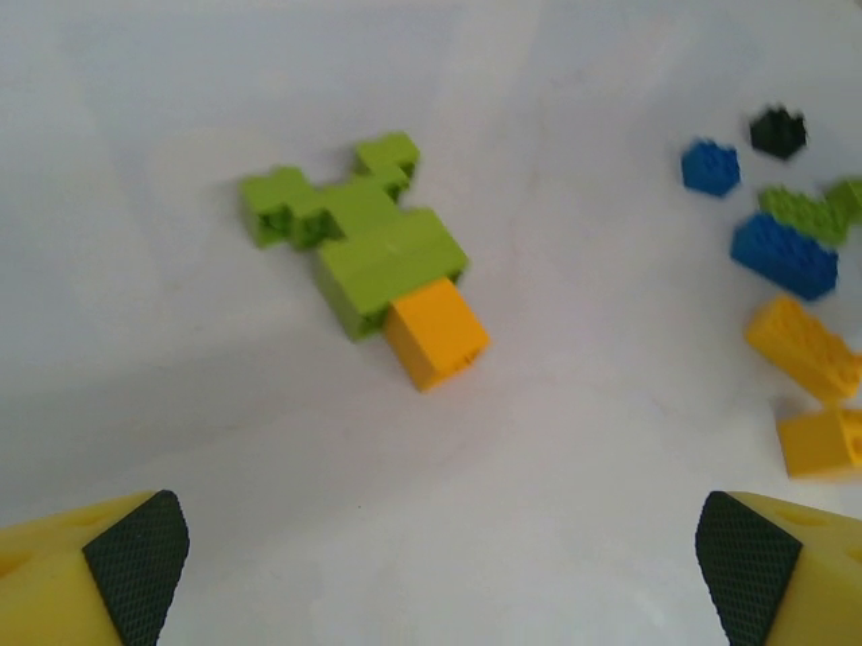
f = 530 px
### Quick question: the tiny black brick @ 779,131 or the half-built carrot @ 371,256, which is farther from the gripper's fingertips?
The tiny black brick.

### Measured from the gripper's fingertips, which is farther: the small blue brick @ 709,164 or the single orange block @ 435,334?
The small blue brick.

